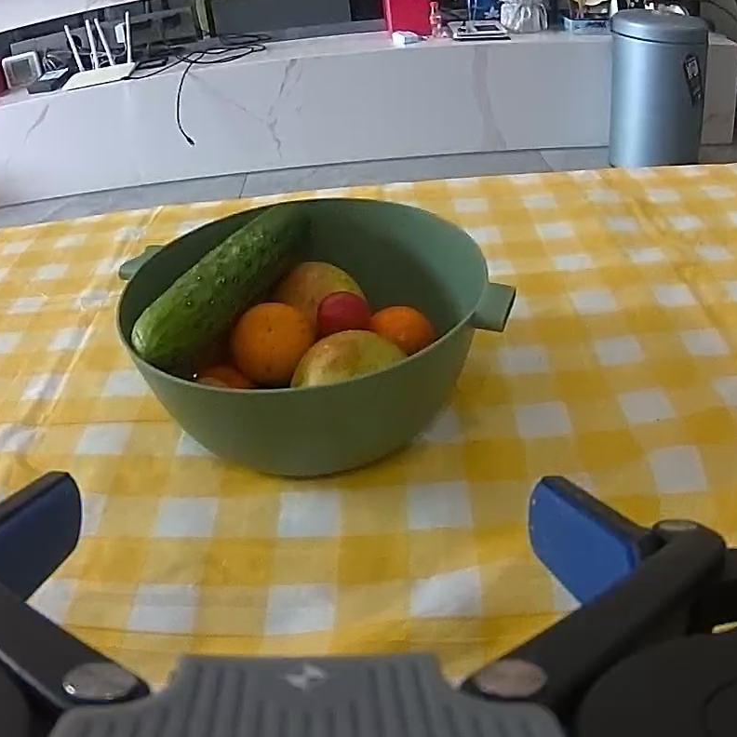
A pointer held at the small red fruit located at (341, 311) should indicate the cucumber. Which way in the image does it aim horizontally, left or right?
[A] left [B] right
A
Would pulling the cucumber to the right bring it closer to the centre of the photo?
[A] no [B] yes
B
